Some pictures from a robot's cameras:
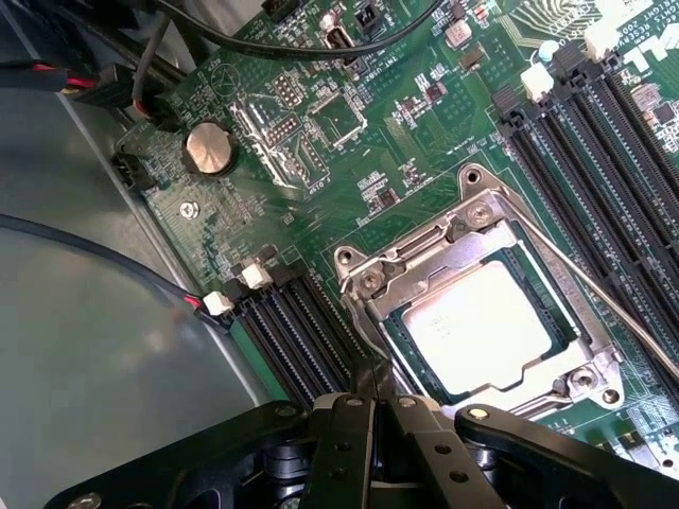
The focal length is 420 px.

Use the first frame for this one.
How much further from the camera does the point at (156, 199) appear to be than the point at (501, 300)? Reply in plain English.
1.3 in behind.

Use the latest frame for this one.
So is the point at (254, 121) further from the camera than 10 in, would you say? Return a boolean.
false

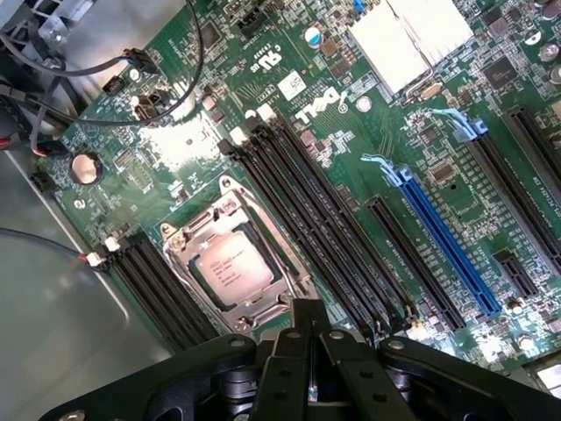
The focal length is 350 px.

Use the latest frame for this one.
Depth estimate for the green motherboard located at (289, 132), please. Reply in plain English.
Looks like 7.8 in.

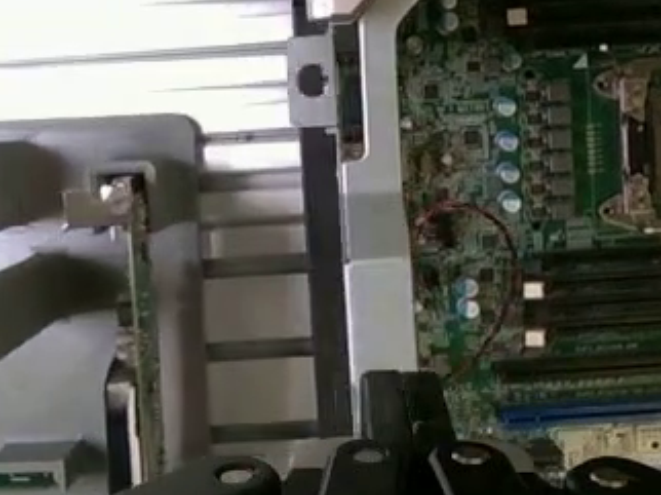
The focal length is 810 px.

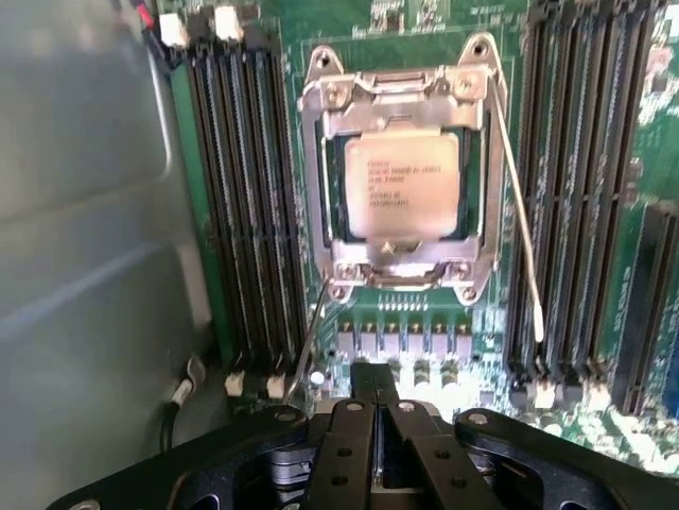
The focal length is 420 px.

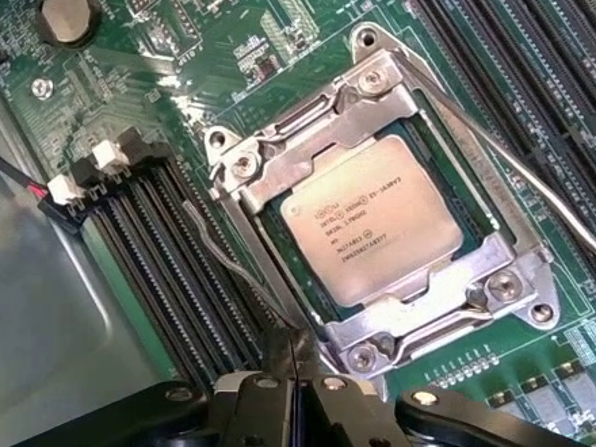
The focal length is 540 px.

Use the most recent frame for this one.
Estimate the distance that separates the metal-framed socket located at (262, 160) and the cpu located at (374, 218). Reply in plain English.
Just about 1.5 in.

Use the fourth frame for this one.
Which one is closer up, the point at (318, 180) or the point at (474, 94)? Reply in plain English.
The point at (474, 94), by the look of it.

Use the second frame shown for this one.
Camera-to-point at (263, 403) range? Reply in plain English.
It's 2.8 in away.

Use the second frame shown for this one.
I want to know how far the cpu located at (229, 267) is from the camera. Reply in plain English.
Close to 8.7 in.

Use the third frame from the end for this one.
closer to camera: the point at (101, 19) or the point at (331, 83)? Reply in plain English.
It's the point at (331, 83).

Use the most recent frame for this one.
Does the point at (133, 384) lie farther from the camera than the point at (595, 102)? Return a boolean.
true

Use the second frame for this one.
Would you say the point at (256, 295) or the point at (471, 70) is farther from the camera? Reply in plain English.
That would be the point at (256, 295).

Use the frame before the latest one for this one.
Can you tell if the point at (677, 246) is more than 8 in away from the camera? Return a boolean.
false

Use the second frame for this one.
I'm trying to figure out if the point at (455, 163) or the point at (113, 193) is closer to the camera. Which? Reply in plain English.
The closer one is the point at (455, 163).

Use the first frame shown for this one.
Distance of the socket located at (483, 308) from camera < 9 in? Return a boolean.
true

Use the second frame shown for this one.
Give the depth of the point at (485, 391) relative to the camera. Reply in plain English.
Estimated at 3.1 in.

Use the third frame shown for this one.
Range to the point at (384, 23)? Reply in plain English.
Depth: 8.4 in.

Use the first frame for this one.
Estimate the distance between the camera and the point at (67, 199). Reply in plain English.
Estimated at 5.8 in.

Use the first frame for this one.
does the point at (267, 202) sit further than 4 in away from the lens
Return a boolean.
true

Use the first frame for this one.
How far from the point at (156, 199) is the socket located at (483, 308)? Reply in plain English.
Roughly 5.6 in in a straight line.

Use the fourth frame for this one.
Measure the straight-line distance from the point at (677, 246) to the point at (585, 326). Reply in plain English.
1.7 in or so.

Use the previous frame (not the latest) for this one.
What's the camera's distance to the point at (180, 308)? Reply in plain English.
About 7.3 in.

